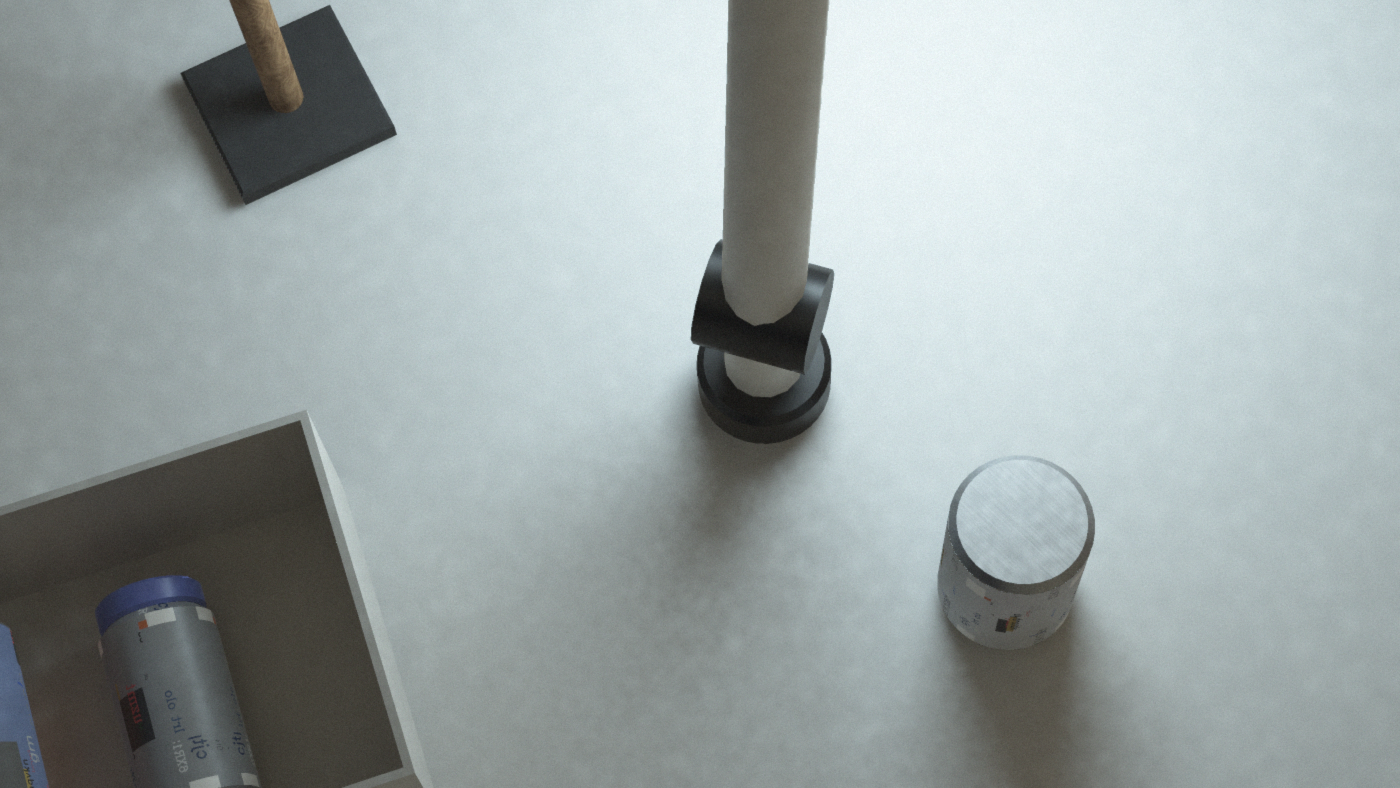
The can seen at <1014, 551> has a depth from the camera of one hundred thirty-one centimetres.
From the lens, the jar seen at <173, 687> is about one hundred thirty-four centimetres away.
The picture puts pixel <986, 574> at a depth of one hundred thirty centimetres.
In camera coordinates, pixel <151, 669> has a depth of one hundred thirty-four centimetres.
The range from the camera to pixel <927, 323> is one hundred forty-seven centimetres.
